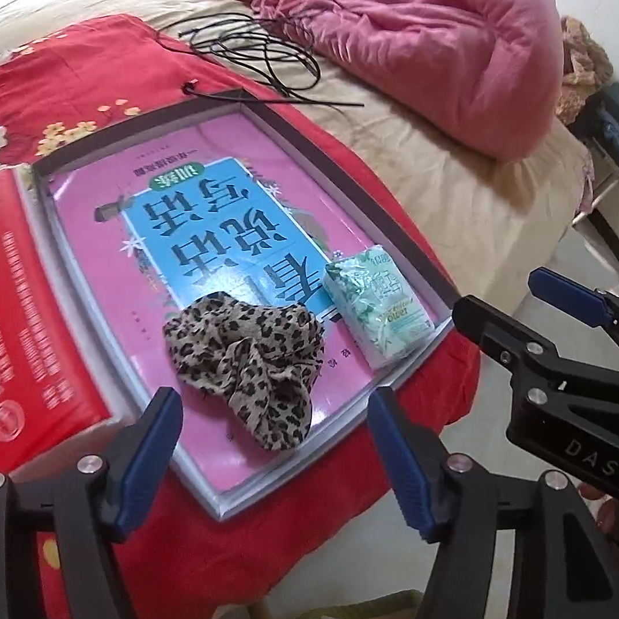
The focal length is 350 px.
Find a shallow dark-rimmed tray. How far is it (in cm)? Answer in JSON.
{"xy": [357, 210], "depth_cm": 29.1}
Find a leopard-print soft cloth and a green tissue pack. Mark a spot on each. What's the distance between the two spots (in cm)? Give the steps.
Leopard-print soft cloth: at (247, 360), depth ~ 19.3 cm
Green tissue pack: at (377, 311), depth ~ 22.6 cm
Offset in the image plane ~ 8.6 cm
Depth offset = 22.6 - 19.3 = 3.3 cm
Distance = sqrt(offset in the image plane**2 + depth offset**2) = sqrt(8.6**2 + 3.3**2) = 9.2 cm
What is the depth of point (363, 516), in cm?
61.7
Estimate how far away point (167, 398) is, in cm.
10.8
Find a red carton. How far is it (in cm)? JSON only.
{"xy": [11, 314], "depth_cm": 12.9}
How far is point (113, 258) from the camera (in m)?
0.241
